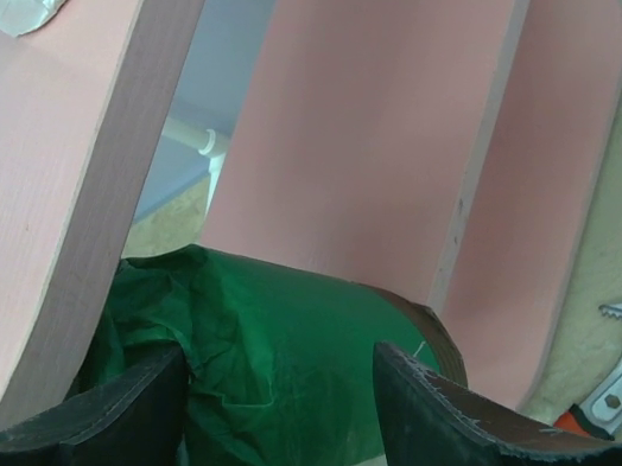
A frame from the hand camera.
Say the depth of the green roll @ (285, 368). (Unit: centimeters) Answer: Approximately 13.7 centimeters.
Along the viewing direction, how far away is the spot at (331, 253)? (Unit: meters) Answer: Roughly 0.276 meters from the viewpoint.
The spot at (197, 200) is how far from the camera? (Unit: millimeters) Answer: Roughly 703 millimeters from the viewpoint.
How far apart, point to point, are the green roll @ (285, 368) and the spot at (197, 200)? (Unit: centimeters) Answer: About 59.1 centimeters.
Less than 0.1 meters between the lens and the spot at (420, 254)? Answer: no
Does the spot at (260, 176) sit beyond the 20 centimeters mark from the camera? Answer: yes
